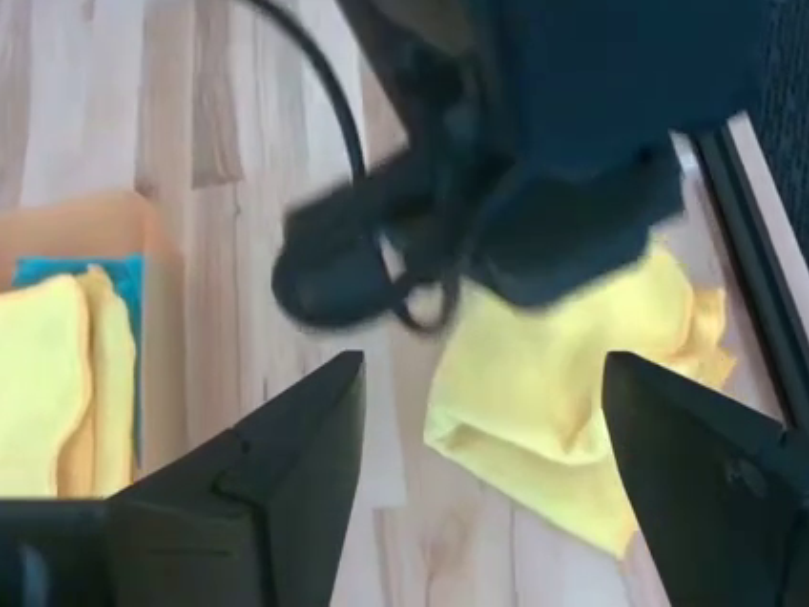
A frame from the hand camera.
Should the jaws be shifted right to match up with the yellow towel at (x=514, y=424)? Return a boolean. true
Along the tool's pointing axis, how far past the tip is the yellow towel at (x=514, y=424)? about 20.1 cm
